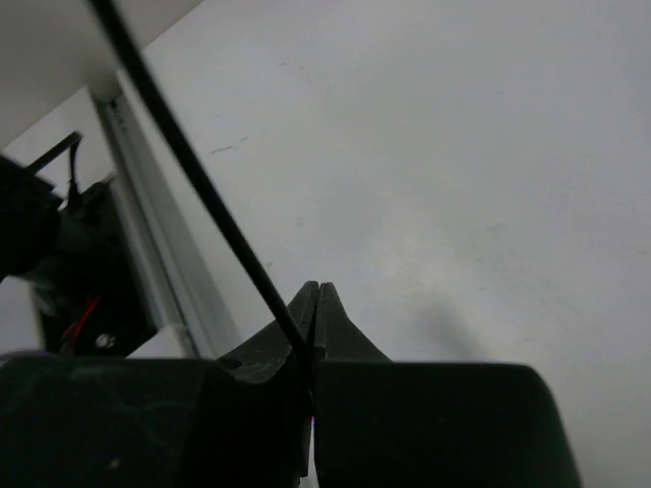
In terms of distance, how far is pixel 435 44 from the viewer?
34.3cm

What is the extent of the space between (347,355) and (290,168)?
10.78 inches

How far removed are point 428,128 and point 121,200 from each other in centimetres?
29.7

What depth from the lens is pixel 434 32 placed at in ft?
1.147

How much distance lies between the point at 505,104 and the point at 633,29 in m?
0.101

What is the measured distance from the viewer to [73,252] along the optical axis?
1.021 ft

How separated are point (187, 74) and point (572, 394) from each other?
1.553 feet

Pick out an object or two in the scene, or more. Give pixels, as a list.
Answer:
- cable [193,174]

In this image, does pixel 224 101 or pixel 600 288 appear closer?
pixel 600 288

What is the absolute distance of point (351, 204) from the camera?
30.0cm

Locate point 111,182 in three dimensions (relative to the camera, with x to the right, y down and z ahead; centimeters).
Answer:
(-23.0, -6.1, 40.9)

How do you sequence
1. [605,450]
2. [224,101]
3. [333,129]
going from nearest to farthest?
[605,450]
[333,129]
[224,101]

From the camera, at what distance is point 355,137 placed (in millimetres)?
328

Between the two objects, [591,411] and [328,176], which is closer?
[591,411]

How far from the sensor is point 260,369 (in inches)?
2.79

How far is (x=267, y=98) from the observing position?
0.390 metres

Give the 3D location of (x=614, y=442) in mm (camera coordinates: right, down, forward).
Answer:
(133, 96, 188)

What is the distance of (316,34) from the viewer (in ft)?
1.336
